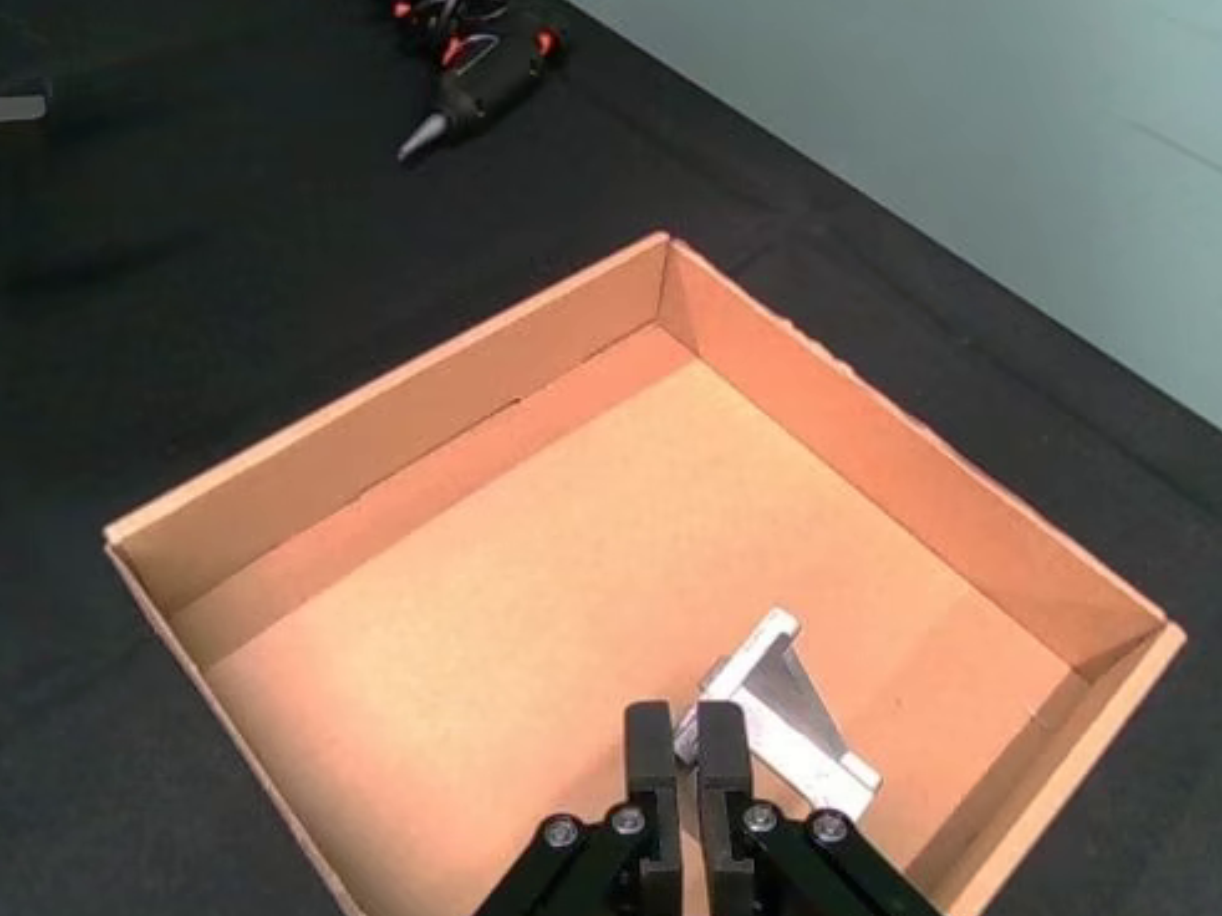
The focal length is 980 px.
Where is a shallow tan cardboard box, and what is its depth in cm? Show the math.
Location: (419, 598)
Edge pixels: (322, 871), (950, 451)
Size in pixels = √((950 − 322)² + (871 − 451)²) = 756 px
True size ≈ 20.6 cm
Distance from the camera = focal length × true size ÷ size in pixels = 980 × 20.6 ÷ 756 = 26.7 cm
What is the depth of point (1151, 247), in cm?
63.3
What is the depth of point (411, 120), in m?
0.44
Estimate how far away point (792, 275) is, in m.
0.40
